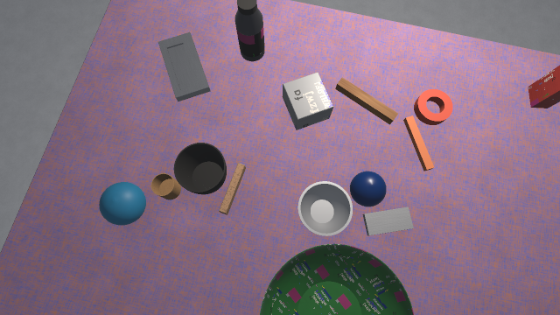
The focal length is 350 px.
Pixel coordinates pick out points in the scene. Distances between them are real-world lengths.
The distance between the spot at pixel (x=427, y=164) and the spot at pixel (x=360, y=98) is 157 mm.
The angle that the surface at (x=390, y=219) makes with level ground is 0°.
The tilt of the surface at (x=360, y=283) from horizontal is 38°.
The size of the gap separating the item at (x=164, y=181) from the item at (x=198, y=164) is 11 mm.
